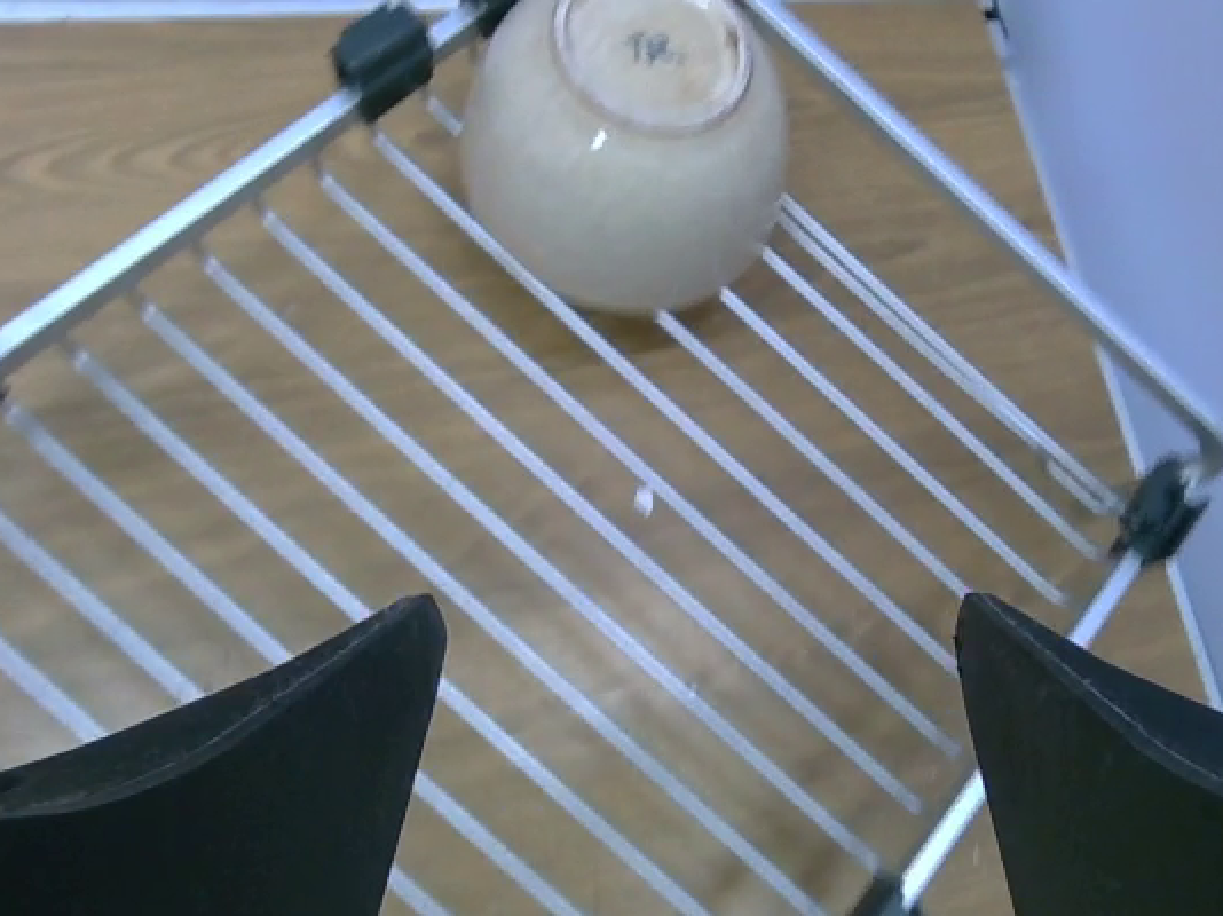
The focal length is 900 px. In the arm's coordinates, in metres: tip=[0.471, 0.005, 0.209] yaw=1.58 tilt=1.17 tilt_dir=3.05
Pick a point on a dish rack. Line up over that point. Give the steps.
Dish rack: at (956, 200)
Where the gripper would land: (597, 699)
Offset right in the image ≈ 0.107 m
Offset up in the image ≈ 0.158 m
Image right, in the arm's axes = (cos(yaw), sin(yaw)) = (cos(1.58), sin(1.58)) = (-0.009, 1.000)
Image up, in the arm's axes = (-sin(yaw), cos(yaw)) = (-1.000, -0.009)
Move = offset right · image right + offset up · image up = 0.107 · (-0.009, 1.000) + 0.158 · (-1.000, -0.009) = (-0.159, 0.106) m
Goal = tip + move = (0.471, 0.005) + (-0.159, 0.106) = (0.312, 0.111) m
Distance to move = √((-0.159)² + 0.106²) = 0.191 m
Lined up to begin with (within 0.02 m)? 0.191 ≥ 0.02, so no
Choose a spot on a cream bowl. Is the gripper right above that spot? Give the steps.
Cream bowl: at (624, 138)
Where the gripper would land: (597, 699)
Offset right in the image ≈ -0.007 m (measured parallel to the ground, though from here the point appears right of the landing spot)
Offset up in the image ≈ 0.153 m
Image right, in the arm's axes = (cos(yaw), sin(yaw)) = (cos(1.58), sin(1.58)) = (-0.009, 1.000)
Image up, in the arm's axes = (-sin(yaw), cos(yaw)) = (-1.000, -0.009)
Move = offset right · image right + offset up · image up = -0.007 · (-0.009, 1.000) + 0.153 · (-1.000, -0.009) = (-0.153, -0.008) m
Goal = tip + move = (0.471, 0.005) + (-0.153, -0.008) = (0.318, -0.003) m
Distance to move = √((-0.153)² + (-0.008)²) = 0.153 m
Lined up (within 0.02 m)? 0.153 ≥ 0.02, so no
